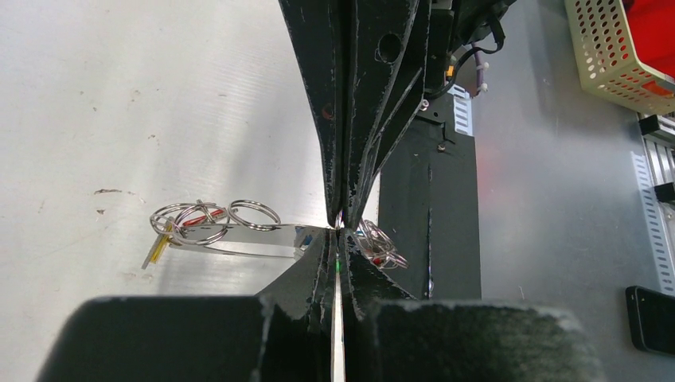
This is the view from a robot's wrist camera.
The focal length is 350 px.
Of the two, point x=409, y=291 and point x=426, y=73, which one is farther back? Use a full sentence.
Answer: Seen from the camera, of point x=409, y=291 and point x=426, y=73 the further one is point x=409, y=291.
Say which is more distant from the camera: point x=272, y=210 or point x=629, y=102. Use a full sentence.
Answer: Comparing how far point x=272, y=210 and point x=629, y=102 are from the camera, the farther is point x=629, y=102.
Depth of point x=571, y=68 from the viewer? Report lengths in inches. Use a full sentence.
Answer: Along the camera's viewing axis, point x=571, y=68 is 22.1 inches out.
Can you measure point x=629, y=102 to point x=9, y=199? Report lengths in inches. Use a full sentence.
Answer: The real-world distance between point x=629, y=102 and point x=9, y=199 is approximately 31.3 inches.
please estimate depth for point x=564, y=188
Report lengths in inches. Use a full sentence.
Answer: The camera is separated from point x=564, y=188 by 18.6 inches.
